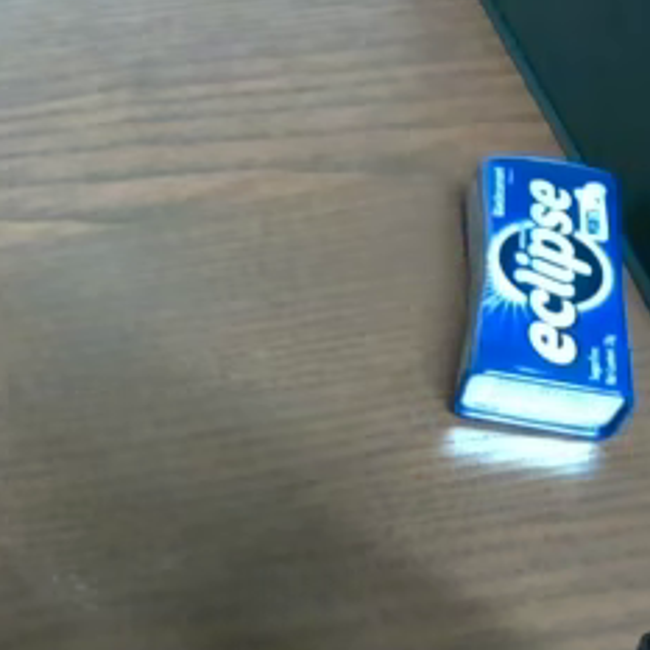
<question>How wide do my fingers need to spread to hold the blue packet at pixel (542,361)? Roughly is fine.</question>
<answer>About 4 cm</answer>
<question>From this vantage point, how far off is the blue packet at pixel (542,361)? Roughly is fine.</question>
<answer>About 21 cm</answer>
